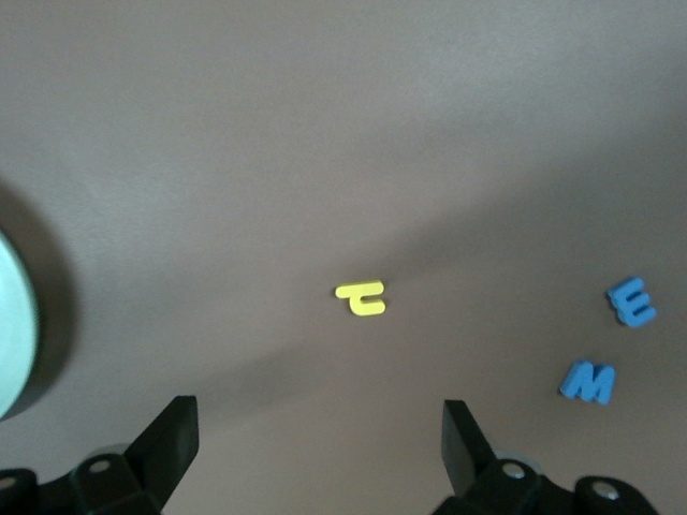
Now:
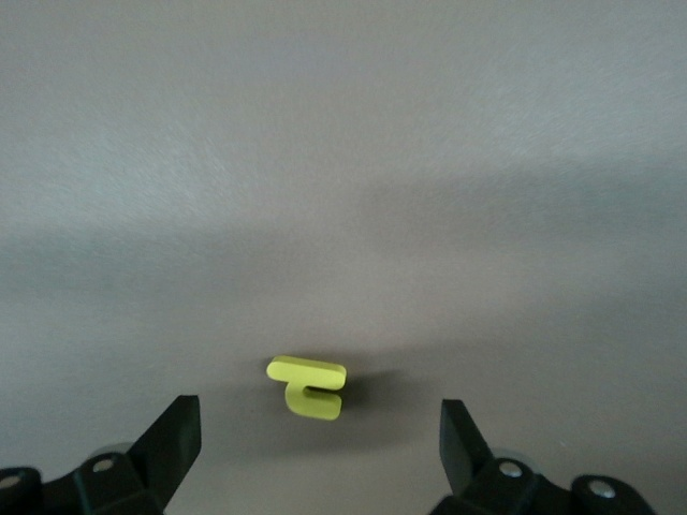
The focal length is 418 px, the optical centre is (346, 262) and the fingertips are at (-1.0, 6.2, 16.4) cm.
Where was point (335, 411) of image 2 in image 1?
[382, 307]
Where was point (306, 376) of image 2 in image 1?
[359, 291]
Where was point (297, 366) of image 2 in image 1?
[353, 286]
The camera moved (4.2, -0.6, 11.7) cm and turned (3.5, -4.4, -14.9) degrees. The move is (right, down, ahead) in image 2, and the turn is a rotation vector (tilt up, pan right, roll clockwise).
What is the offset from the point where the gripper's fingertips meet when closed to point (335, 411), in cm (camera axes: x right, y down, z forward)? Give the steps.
In image 1: (382, 307)
Lens distortion: small
Corrected for the turn = (382, 307) rotated by (-3.5, 4.4, 14.9) degrees = (398, 345)
Disparity in y = 345 - 411 = -66 px
Pixels from centre = 345 - 262 = 83 px
Depth = (focal length * move down - pixels from centre * move ahead) / disparity = (418 * (-0.6) - 83 * 11.7) / (-66) = (-250.8 - 971.1) / (-66) = -1221.9 / (-66) = 18.5 cm
Right of the camera = (x - centre x) * depth / focal length = (335 - 346) * 18.5 / 418 = -0.5 cm
Down from the camera = (y - centre y) * depth / focal length = (411 - 262) * 18.5 / 418 = 6.6 cm
Offset = (right, down, depth) - fingertips = (-0.5, 6.6, 18.5) - (-1.0, 6.2, 16.4) = (0.5, 0.4, 2.1) cm
Between the fingers? no
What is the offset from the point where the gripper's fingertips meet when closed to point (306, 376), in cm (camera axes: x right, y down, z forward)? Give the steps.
In image 1: (359, 291)
Lens distortion: small
Corrected for the turn = (359, 291) rotated by (-3.5, 4.4, 14.9) degrees = (380, 323)
Disparity in x = 380 - 306 = 74 px
Pixels from centre = 380 - 346 = 34 px
Depth = (focal length * move right - pixels from centre * move ahead) / disparity = (418 * 4.2 - 34 * 11.7) / 74 = (1755.6 - 397.8) / 74 = 1357.8 / 74 = 18.3 cm
Right of the camera = (x - centre x) * depth / focal length = (306 - 346) * 18.3 / 418 = -1.8 cm
Down from the camera = (y - centre y) * depth / focal length = (376 - 262) * 18.3 / 418 = 5.0 cm
Offset = (right, down, depth) - fingertips = (-1.8, 5.0, 18.3) - (-1.0, 6.2, 16.4) = (-0.8, -1.2, 1.9) cm
Between the fingers? no
